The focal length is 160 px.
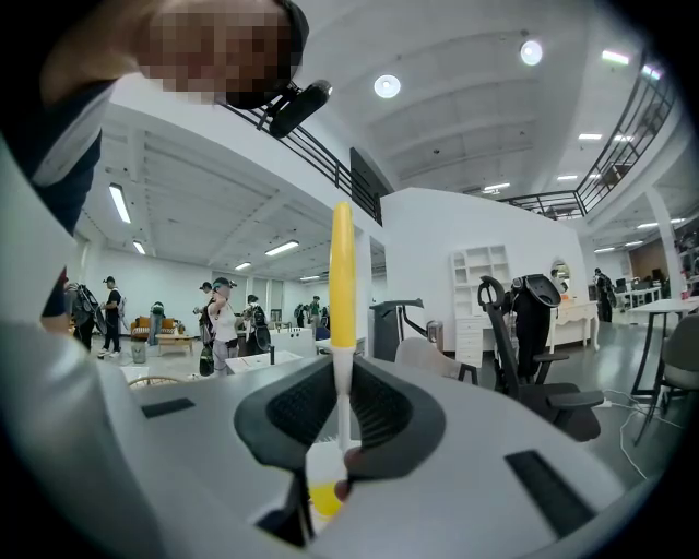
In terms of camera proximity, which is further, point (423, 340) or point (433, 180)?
point (433, 180)

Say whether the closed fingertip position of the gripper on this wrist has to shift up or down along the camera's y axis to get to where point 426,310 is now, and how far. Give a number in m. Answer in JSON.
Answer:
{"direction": "down", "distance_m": 0.562}

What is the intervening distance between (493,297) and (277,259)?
552.7cm

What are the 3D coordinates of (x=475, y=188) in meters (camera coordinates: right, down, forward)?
(5.390, -3.742, 5.454)

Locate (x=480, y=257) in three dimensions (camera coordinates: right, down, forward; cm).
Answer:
(223.9, -33.5, 235.7)

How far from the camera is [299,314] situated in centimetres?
645.8

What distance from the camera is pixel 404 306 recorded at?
1.965m

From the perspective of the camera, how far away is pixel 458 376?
2.785ft

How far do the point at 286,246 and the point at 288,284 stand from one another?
4.092 m

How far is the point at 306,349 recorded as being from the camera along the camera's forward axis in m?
4.735

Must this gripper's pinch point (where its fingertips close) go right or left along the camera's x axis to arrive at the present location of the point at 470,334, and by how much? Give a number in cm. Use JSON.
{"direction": "right", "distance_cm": 178.0}

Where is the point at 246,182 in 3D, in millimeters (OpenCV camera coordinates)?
(-1372, -1270, 1848)

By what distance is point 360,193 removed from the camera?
3.402 meters

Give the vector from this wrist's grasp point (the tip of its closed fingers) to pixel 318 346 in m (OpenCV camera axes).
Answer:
(-0.426, 0.971, 2.186)

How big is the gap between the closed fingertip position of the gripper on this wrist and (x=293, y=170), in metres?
2.206

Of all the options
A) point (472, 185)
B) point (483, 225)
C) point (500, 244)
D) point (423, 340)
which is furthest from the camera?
point (472, 185)

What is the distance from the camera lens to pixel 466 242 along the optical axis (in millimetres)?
2542

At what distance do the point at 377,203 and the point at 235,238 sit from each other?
3.392m

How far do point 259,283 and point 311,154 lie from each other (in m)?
5.594

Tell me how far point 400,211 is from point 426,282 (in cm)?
165.3

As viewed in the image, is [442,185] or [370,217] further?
[442,185]

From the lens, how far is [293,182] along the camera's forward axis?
1717mm

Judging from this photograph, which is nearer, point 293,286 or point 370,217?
point 370,217

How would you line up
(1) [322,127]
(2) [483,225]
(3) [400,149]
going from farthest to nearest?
(3) [400,149] > (1) [322,127] > (2) [483,225]

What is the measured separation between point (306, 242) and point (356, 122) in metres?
3.592

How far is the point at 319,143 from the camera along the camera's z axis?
241.0 cm

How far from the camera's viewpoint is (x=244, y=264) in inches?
186.08
